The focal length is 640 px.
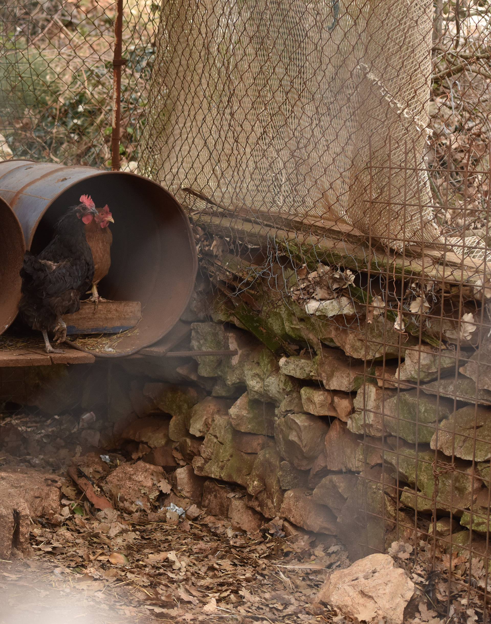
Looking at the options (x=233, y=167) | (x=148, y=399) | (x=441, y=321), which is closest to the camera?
(x=441, y=321)

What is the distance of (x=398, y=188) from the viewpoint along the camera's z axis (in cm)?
328

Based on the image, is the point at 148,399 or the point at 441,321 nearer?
the point at 441,321

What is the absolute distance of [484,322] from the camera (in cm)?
290

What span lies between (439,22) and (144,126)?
236cm

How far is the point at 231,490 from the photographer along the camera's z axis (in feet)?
14.2

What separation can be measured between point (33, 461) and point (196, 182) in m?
2.43

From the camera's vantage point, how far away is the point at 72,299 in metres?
3.97

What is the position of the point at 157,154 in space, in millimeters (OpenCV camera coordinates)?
(-661, -1190, 4801)

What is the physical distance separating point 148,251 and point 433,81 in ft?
7.59

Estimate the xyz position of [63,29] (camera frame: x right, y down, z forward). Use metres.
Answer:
(-2.57, -3.99, 8.99)

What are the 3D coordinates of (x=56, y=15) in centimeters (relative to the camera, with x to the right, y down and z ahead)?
(-270, -424, 910)

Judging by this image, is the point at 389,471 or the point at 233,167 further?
the point at 233,167

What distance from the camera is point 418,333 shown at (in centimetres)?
316

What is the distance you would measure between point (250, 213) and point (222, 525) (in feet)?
6.63

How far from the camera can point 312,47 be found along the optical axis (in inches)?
138

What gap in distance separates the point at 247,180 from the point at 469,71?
1580 millimetres

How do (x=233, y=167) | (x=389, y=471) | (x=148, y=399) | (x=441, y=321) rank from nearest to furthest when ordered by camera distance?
(x=441, y=321) → (x=389, y=471) → (x=233, y=167) → (x=148, y=399)

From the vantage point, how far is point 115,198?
15.6ft

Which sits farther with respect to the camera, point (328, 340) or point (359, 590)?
point (328, 340)

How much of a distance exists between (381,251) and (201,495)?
2254 millimetres

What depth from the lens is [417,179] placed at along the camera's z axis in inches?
121

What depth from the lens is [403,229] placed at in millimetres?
2938
